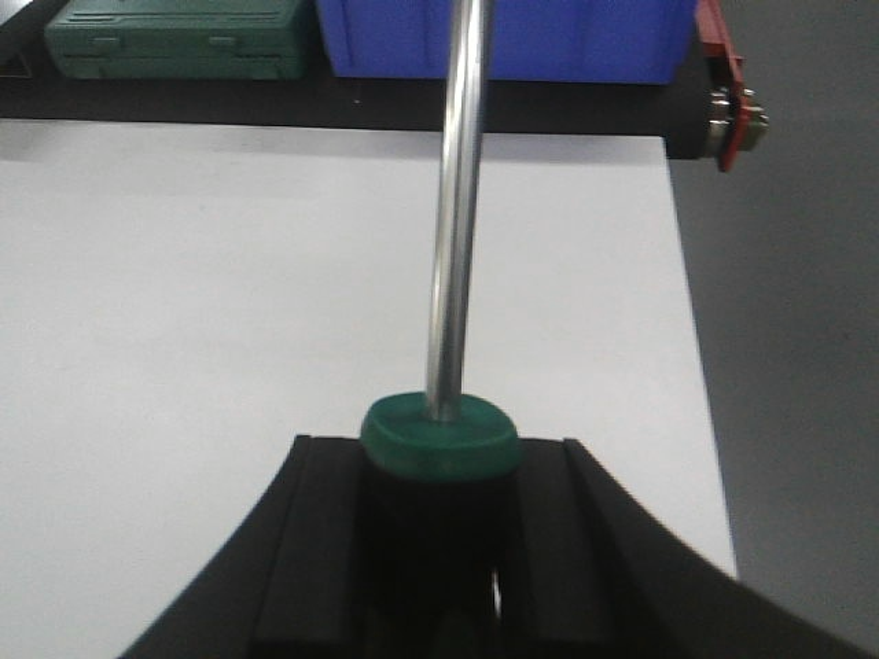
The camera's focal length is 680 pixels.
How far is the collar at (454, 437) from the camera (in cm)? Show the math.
Physical span ~ 2.3 cm
Edges: (360, 437), (518, 437)
Span in the image = 518 - 360 = 158 px
Distance from the camera = focal length * physical span / span in the image = 680 * 2.3 / 158 = 9.9 cm
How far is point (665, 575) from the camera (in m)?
0.074
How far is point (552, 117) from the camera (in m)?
0.875
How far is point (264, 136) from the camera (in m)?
0.903
